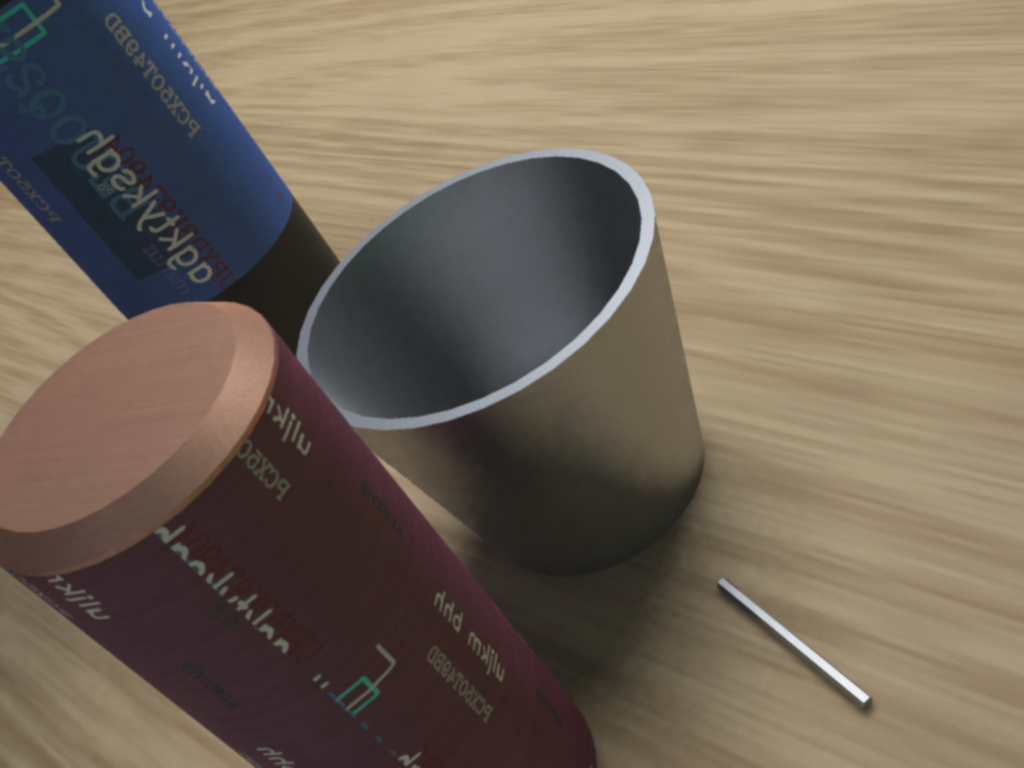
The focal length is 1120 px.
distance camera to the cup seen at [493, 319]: 30.9 cm
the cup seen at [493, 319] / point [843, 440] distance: 9.8 cm
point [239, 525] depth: 15.7 cm
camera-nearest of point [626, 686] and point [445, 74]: point [626, 686]
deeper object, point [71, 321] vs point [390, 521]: point [71, 321]
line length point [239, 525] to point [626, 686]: 12.7 cm
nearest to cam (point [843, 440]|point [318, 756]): point [318, 756]
